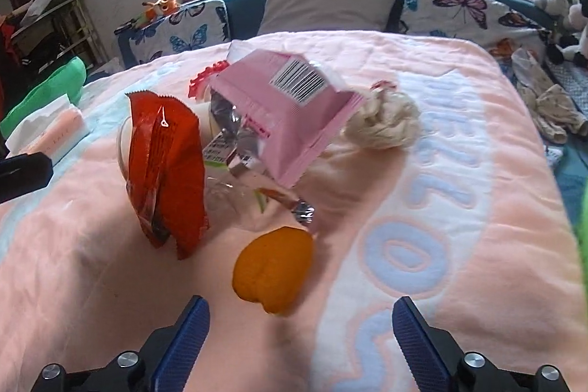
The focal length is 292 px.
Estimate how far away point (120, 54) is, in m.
1.261
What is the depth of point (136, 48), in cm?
114.0
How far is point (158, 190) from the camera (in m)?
0.169
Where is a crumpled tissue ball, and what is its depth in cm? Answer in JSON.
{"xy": [384, 121], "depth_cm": 20.6}
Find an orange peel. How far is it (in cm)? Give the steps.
Pixel: (275, 268)
Edges: (254, 302), (293, 227)
Apparent span = √((293 - 254)² + (302 - 227)²) = 85 px
Real span ≈ 4.7 cm
Distance from the camera = focal length × real span / apparent span = 292 × 4.7 / 85 = 16.1 cm
